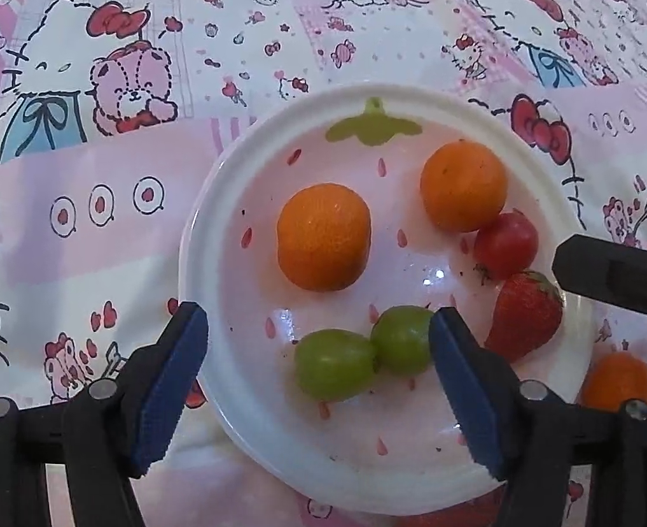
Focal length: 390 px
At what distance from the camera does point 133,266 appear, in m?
0.153 m from the camera.
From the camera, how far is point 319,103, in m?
It's about 0.174 m away.
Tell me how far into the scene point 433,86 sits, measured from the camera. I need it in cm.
Somewhere near 19.7 cm.
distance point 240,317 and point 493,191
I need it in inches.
Around 4.9 in.
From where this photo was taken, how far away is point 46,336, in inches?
Its depth is about 5.7 in.
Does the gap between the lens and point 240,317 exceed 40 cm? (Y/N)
N
